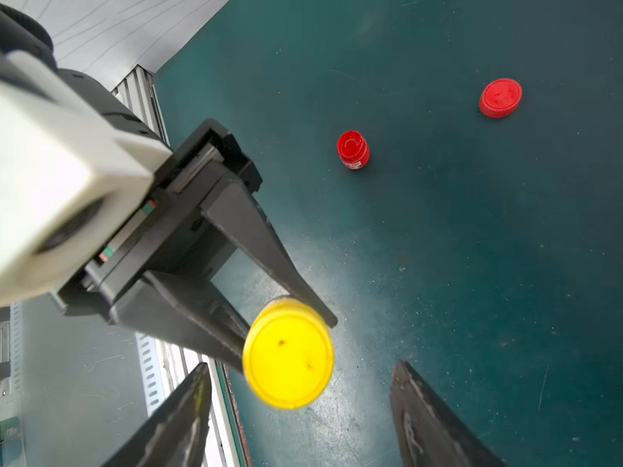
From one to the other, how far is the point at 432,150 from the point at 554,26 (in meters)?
0.16

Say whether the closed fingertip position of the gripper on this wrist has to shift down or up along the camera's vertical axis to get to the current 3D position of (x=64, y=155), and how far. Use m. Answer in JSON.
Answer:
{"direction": "up", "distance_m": 0.063}

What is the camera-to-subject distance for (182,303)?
105 millimetres

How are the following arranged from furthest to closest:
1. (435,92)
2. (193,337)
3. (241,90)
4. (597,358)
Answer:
(241,90) > (435,92) > (597,358) > (193,337)

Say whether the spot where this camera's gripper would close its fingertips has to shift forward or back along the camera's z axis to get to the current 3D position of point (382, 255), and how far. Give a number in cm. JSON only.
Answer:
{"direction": "forward", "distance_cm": 20.3}

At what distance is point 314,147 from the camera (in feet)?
1.15

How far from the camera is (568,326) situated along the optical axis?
239 mm

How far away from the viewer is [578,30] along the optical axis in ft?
0.89

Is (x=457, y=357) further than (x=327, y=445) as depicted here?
No

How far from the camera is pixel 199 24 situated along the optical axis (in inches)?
18.65

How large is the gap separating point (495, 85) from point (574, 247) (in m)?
0.16

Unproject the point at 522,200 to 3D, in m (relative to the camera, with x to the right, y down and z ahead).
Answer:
(0.201, -0.030, 0.264)

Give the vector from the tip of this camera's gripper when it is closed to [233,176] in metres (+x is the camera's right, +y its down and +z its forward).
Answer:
(-0.030, -0.073, 0.020)

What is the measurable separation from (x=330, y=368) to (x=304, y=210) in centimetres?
26.0

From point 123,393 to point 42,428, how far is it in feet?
0.74

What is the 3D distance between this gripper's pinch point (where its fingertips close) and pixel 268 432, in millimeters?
279

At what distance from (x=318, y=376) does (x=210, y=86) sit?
491 mm

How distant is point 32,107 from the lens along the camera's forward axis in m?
0.05

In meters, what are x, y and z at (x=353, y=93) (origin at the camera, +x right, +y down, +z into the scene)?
(0.054, -0.171, 0.344)

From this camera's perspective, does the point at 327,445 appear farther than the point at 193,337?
Yes

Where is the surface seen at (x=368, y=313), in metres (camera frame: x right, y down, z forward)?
(0.062, 0.081, 0.294)

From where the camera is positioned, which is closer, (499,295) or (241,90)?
(499,295)

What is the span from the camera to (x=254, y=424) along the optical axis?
318 millimetres

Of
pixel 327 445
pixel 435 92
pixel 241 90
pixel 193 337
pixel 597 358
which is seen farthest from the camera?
pixel 241 90

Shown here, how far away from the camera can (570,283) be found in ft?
0.80

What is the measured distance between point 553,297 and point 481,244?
0.219ft

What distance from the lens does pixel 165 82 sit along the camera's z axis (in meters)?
0.49
